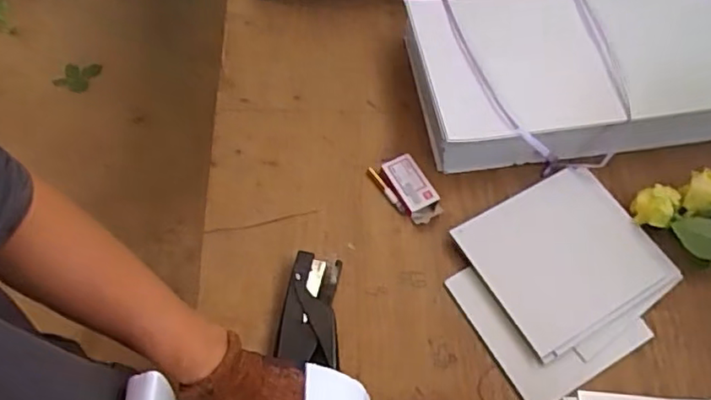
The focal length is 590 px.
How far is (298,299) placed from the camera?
597mm

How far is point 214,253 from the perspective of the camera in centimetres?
64.4

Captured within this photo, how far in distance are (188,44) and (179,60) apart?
0.266 ft

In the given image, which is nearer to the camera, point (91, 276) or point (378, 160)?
point (91, 276)

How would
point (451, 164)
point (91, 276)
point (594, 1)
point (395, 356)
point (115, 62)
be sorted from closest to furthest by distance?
point (91, 276) → point (395, 356) → point (451, 164) → point (594, 1) → point (115, 62)

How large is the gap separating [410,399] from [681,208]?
37.5cm

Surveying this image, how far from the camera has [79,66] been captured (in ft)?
6.290

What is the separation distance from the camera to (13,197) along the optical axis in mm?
422

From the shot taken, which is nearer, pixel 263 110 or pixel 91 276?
pixel 91 276

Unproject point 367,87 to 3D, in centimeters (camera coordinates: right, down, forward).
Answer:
(1.6, -14.6, 76.6)

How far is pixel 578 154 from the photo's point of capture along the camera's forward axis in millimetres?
711

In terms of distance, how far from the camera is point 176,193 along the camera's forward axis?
1759mm

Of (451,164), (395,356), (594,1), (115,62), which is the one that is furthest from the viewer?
(115,62)

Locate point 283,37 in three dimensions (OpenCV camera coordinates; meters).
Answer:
(-0.101, -0.228, 0.828)

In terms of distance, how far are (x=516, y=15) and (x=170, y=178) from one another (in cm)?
129.9

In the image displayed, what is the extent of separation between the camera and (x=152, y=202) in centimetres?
177.1

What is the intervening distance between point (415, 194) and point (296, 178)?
14.0cm

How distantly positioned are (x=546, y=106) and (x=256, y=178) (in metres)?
0.403

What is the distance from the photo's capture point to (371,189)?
2.246 feet

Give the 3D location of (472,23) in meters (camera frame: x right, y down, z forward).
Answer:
(0.151, -0.229, 0.763)

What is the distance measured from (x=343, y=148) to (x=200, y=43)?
148.2cm

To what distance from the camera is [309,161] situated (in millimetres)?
704

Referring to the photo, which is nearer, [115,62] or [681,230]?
[681,230]
